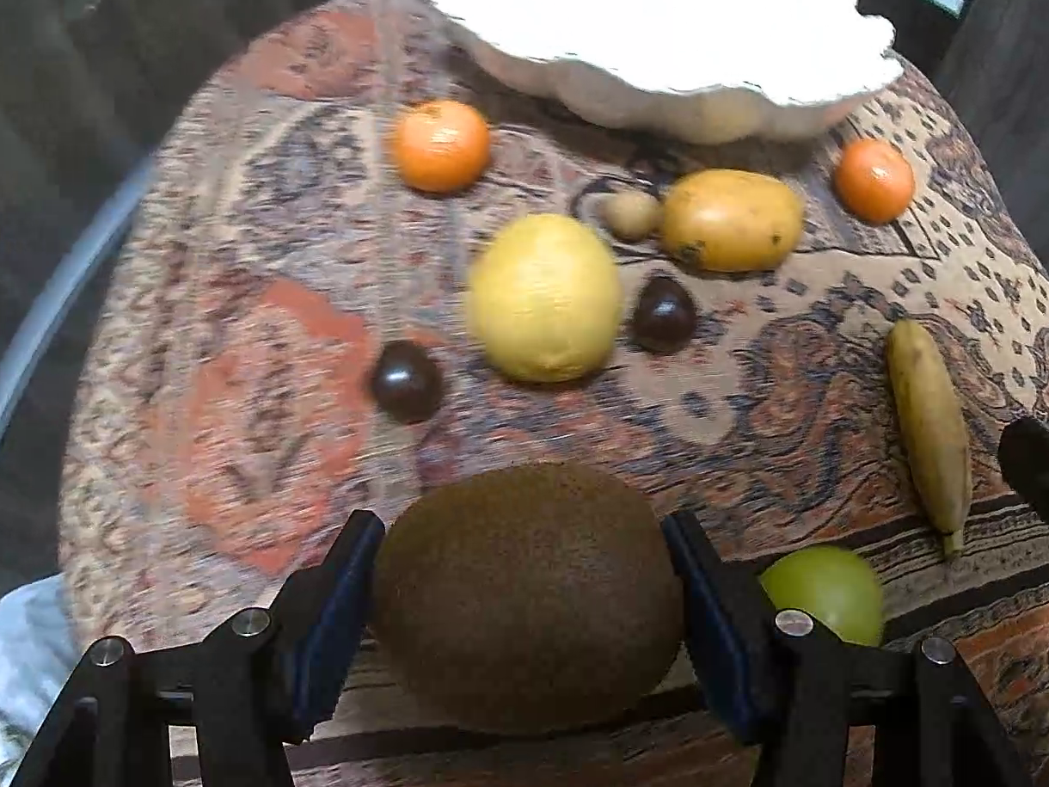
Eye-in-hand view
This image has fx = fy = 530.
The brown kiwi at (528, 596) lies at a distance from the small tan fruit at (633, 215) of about 178 mm.
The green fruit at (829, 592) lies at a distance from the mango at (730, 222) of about 143 mm.
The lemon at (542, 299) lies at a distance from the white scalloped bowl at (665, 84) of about 113 mm.
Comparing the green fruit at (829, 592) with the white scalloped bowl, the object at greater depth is the white scalloped bowl.
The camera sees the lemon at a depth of 164 mm.
